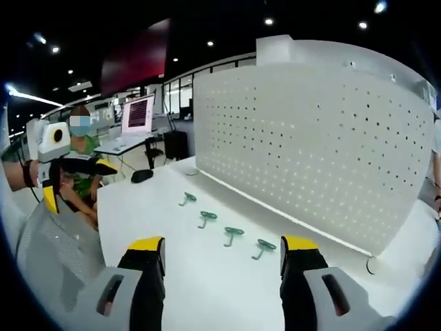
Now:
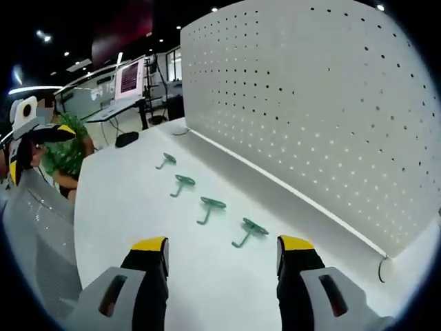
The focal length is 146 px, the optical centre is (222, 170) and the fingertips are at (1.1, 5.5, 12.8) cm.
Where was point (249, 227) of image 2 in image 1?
[263, 245]
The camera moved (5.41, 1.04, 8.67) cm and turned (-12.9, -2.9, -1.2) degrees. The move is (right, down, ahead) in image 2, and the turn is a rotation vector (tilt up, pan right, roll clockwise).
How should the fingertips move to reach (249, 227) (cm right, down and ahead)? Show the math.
Same point in image 1: (263, 245)
Lens distortion: too large to triangulate
Depth by eye ~ 20.7 cm
Right of the camera ~ 4.1 cm
Down from the camera ~ 8.6 cm
Offset = (right, down, depth) - fingertips = (4.1, 8.6, 20.7) - (1.1, 5.5, 12.8) = (3.0, 3.1, 7.9) cm
Between the fingers? no
